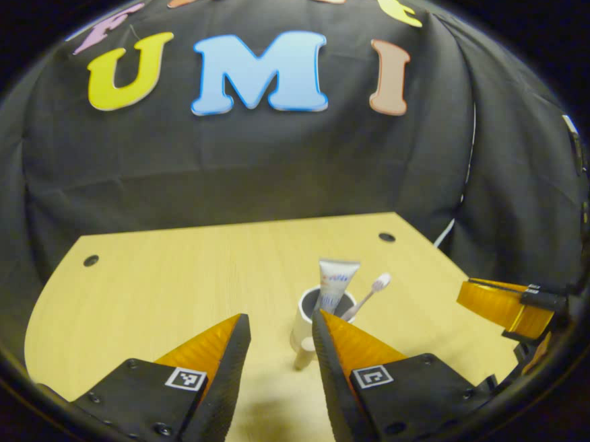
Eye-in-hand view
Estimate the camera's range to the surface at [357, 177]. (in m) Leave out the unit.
0.629
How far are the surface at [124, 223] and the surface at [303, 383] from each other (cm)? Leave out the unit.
71.4
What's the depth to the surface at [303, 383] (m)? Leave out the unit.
0.248
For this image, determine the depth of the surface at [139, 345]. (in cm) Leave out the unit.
25.6
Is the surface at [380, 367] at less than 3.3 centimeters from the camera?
No.
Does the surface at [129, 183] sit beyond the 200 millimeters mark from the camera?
Yes.
